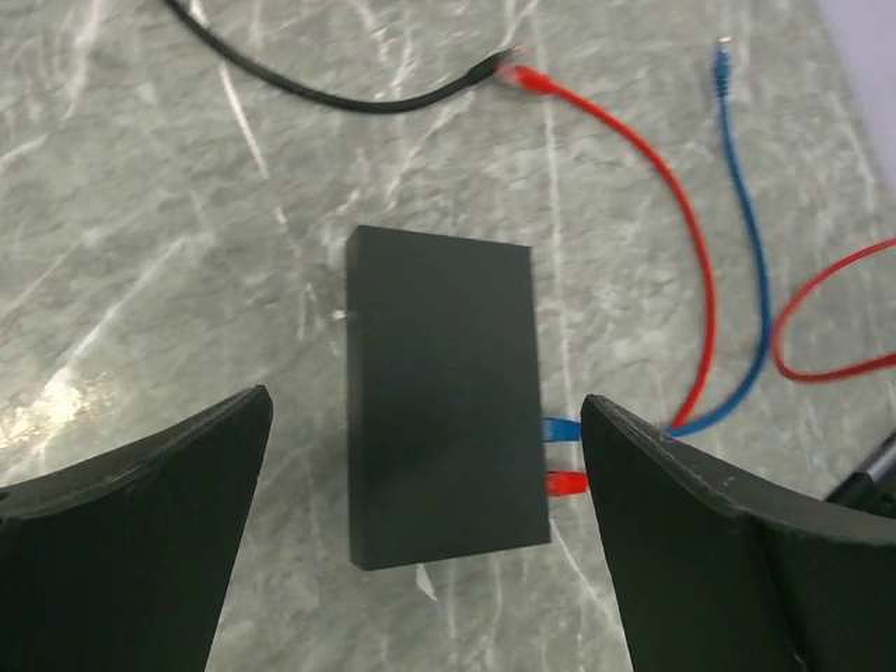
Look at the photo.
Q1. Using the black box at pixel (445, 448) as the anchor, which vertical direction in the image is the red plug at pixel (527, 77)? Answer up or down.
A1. Up.

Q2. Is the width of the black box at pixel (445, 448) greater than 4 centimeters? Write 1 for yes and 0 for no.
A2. 1

